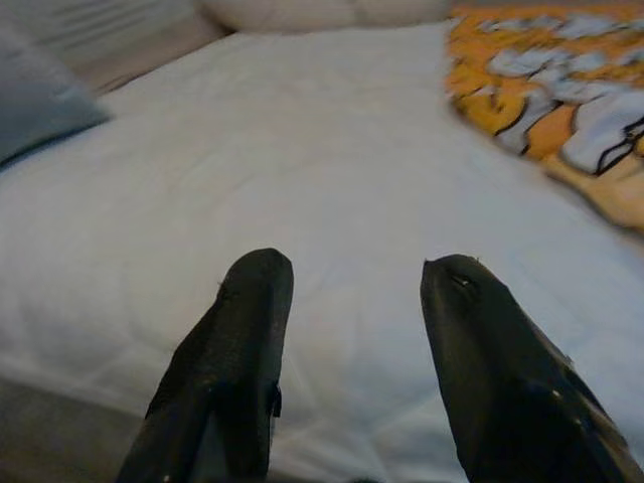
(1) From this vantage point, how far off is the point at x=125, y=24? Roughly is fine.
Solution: 1009 mm.
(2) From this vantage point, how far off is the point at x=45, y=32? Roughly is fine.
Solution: 855 mm.
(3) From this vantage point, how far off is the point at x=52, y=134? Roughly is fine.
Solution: 694 mm.
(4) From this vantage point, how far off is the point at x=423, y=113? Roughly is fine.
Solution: 654 mm.
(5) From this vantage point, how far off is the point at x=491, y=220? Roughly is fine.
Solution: 425 mm.
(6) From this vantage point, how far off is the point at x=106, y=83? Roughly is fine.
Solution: 960 mm.
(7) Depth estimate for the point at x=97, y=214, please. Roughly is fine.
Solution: 517 mm.
